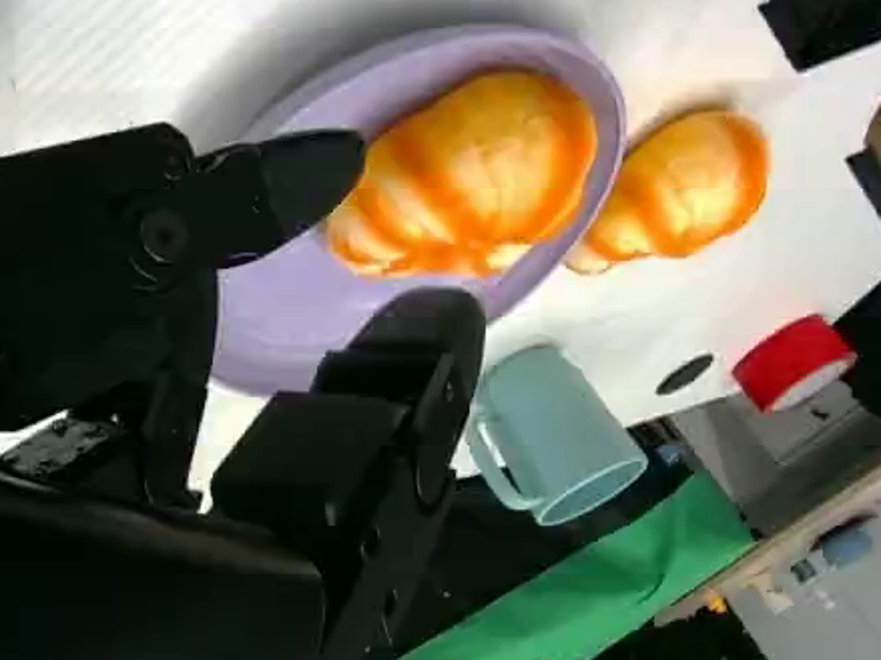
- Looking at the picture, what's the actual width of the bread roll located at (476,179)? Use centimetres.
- Close to 10 cm.
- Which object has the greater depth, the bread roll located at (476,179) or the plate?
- The plate sits farther back.
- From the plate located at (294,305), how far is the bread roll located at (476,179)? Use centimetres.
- Around 11 cm.
